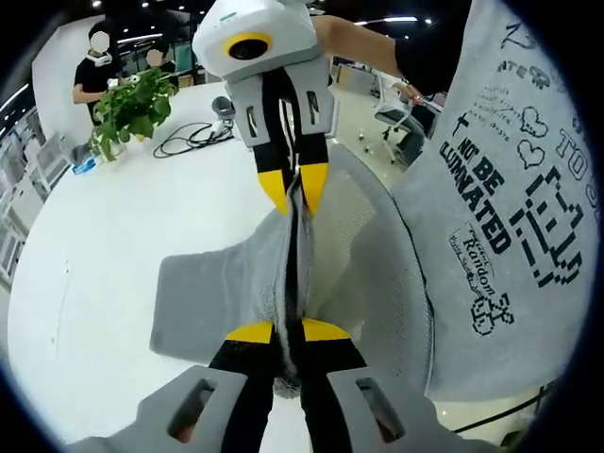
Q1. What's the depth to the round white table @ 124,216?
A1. About 14.6 inches.

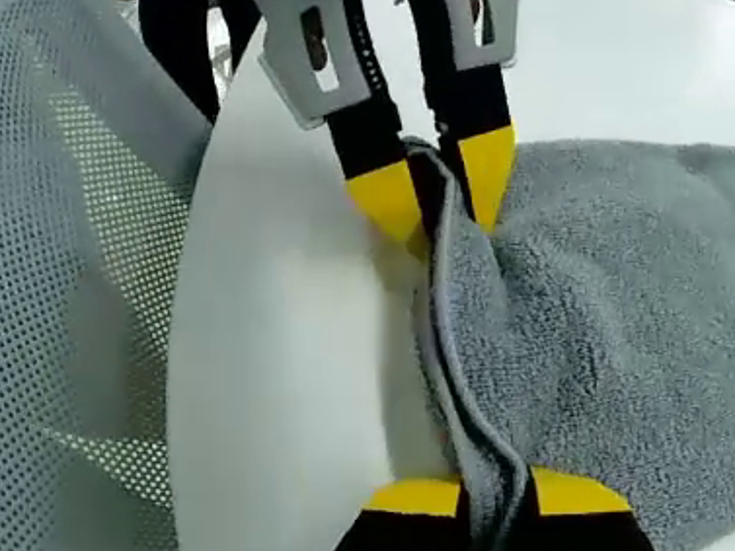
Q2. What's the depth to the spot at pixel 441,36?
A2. About 4.5 inches.

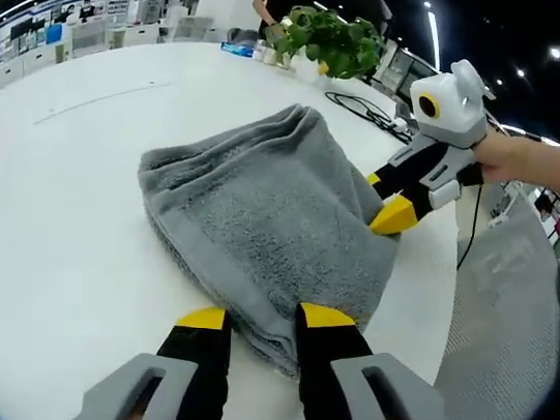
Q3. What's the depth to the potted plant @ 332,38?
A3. About 19.5 inches.

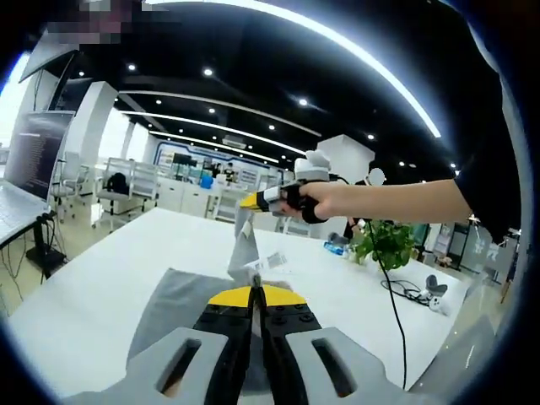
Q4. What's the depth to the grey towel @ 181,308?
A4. About 11.8 inches.

